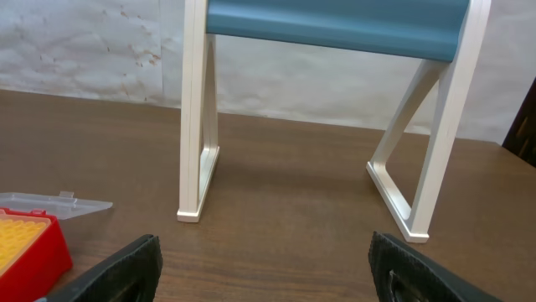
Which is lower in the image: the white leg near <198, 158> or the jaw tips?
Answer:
the jaw tips
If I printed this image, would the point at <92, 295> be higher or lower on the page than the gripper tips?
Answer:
lower
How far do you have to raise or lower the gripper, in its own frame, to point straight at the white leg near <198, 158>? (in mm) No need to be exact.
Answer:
81 down
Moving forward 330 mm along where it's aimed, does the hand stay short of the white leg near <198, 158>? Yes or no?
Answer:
no
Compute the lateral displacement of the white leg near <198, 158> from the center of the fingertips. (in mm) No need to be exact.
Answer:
82 to the left
